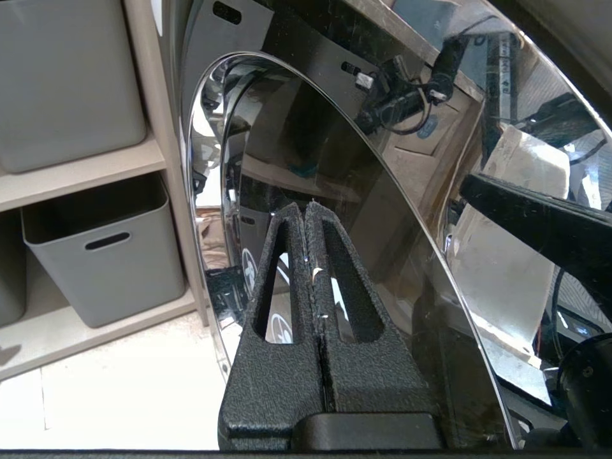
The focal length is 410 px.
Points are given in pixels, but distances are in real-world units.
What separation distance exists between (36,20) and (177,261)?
19.54 inches

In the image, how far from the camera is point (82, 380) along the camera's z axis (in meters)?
0.827

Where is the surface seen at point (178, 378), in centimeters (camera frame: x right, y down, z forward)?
(-27.4, 32.0, 85.2)

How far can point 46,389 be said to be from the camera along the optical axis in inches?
31.79

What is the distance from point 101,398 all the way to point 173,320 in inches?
8.71

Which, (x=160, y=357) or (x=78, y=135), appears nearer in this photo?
(x=78, y=135)

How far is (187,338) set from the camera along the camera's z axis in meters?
0.918

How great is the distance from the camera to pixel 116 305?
0.844 m

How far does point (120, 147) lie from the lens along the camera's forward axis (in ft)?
2.167

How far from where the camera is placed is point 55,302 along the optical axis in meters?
0.899

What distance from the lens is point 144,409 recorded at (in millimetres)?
803

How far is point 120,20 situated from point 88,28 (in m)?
0.043

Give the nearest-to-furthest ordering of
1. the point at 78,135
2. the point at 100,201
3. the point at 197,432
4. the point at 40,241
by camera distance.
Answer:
the point at 78,135, the point at 40,241, the point at 197,432, the point at 100,201

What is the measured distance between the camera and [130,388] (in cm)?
82.8

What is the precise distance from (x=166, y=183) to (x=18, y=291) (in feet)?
1.531

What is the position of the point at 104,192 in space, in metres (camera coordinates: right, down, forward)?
(-0.452, -0.084, 0.882)

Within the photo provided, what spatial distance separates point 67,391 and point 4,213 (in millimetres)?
434

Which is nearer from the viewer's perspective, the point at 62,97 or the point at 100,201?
the point at 62,97

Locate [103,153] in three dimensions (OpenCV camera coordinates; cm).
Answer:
(-33.8, -12.7, 65.4)

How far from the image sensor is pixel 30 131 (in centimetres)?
57.2

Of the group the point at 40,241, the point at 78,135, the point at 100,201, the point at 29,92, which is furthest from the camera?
the point at 100,201

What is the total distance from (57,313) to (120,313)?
160mm

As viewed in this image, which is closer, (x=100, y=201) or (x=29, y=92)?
(x=29, y=92)
